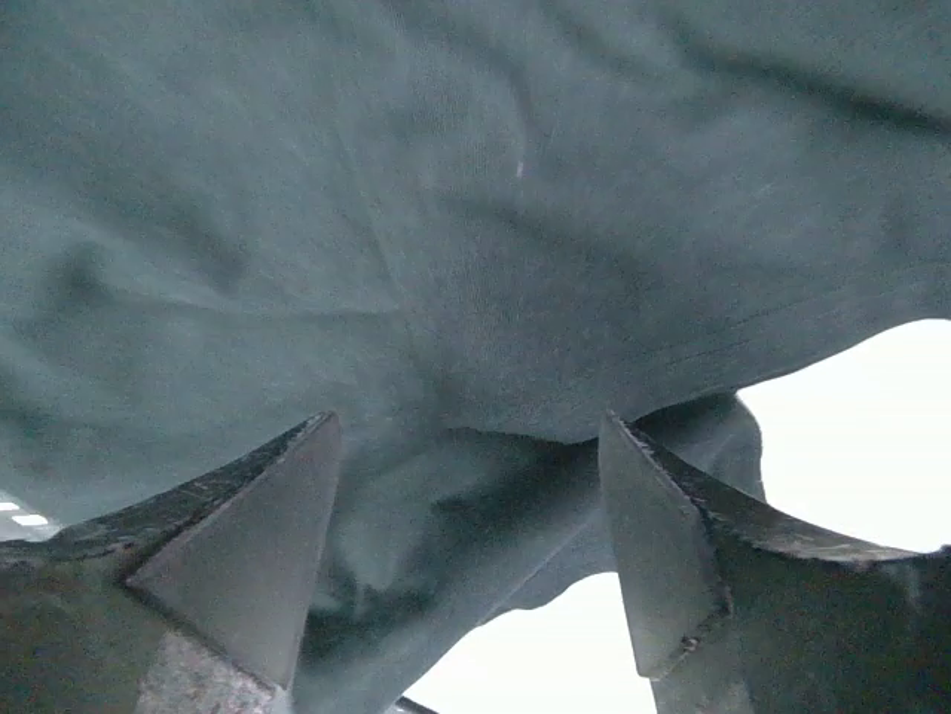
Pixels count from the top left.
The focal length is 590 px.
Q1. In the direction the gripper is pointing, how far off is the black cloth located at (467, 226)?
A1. About 0.057m.

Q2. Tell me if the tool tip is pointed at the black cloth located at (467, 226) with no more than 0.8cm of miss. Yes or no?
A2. no

